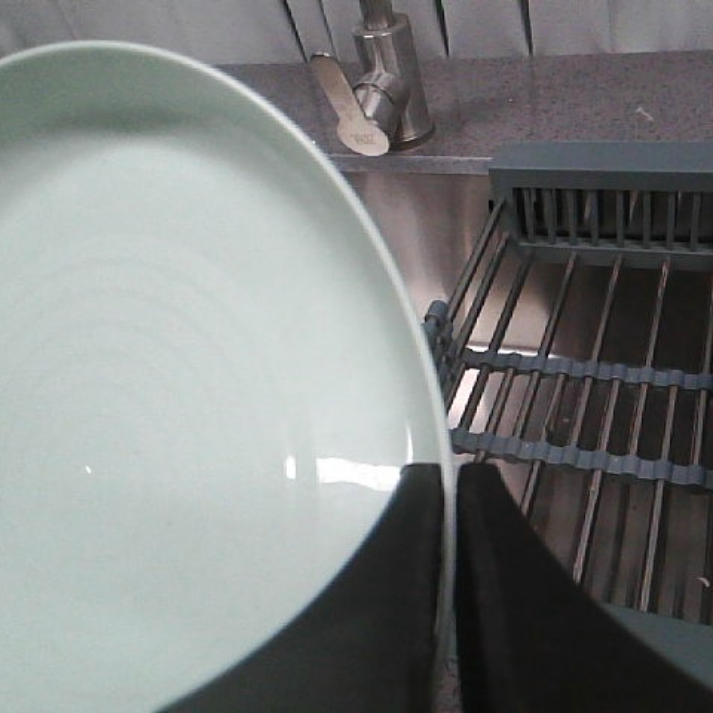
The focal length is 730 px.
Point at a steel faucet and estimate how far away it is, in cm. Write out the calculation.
Position in the image: (382, 112)
Edges: (355, 28), (391, 148)
Size in pixels = √((391 - 355)² + (148 - 28)²) = 125 px
Actual size ≈ 9.0 cm
Depth = focal length × actual size / size in pixels = 730 × 9.0 / 125 = 52.6 cm
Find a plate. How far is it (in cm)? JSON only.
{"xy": [210, 397], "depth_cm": 15.7}
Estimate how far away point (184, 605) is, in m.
0.15
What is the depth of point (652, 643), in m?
0.25
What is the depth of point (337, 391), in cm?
15.2
